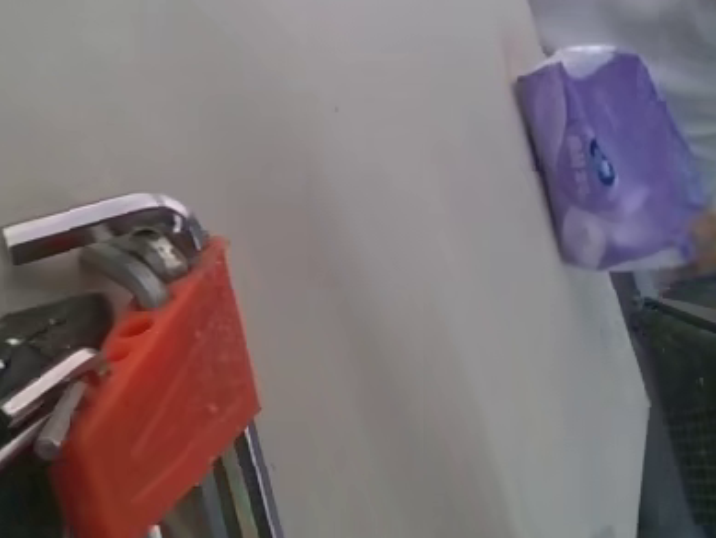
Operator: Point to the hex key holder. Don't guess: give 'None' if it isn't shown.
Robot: x=159, y=400
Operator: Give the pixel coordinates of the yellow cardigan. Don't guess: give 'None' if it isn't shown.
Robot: None
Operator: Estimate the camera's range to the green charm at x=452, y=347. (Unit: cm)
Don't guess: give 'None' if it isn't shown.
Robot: None
